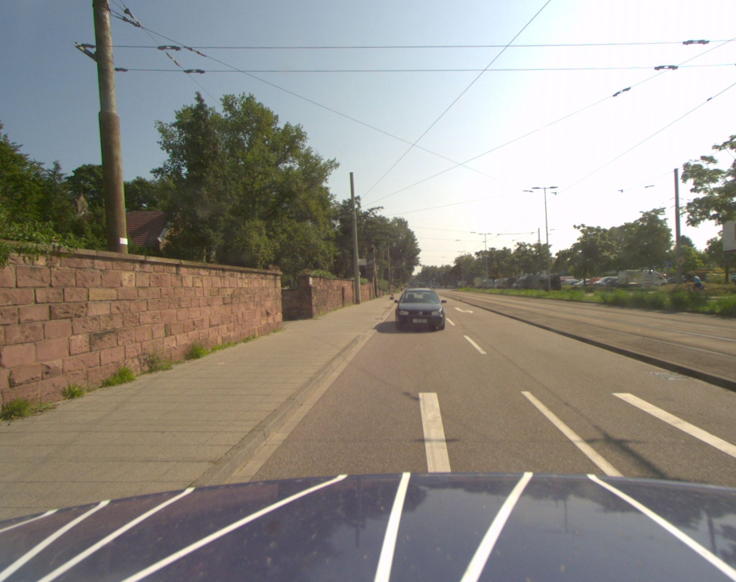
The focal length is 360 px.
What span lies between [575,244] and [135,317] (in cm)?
5387

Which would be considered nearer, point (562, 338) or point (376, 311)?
point (562, 338)

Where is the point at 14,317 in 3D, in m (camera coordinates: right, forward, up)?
(-3.94, 4.55, -0.30)

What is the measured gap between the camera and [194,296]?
7855mm

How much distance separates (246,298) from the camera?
398 inches

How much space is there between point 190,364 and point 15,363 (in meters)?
3.21

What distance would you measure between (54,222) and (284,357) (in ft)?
113

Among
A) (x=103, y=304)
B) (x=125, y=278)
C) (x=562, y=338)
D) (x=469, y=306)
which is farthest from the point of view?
(x=469, y=306)

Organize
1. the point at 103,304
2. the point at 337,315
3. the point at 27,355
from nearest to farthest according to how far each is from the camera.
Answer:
the point at 27,355 < the point at 103,304 < the point at 337,315

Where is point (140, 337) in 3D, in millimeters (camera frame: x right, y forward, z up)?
(-3669, 6372, -767)

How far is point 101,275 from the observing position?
572 centimetres

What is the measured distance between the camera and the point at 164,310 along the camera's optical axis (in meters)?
6.96

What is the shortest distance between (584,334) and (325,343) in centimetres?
776

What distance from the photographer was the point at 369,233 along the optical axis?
42.6 metres

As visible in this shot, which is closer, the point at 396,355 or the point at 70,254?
the point at 70,254

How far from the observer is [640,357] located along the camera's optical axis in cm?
703

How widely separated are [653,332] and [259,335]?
11.7m

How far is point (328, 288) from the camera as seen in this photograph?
20.9m

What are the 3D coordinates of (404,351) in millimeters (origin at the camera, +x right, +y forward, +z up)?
(981, 9052, -1533)

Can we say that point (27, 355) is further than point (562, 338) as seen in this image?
No

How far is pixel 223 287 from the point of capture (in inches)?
356

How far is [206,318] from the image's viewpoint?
822 cm

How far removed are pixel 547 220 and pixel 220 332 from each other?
30981 mm
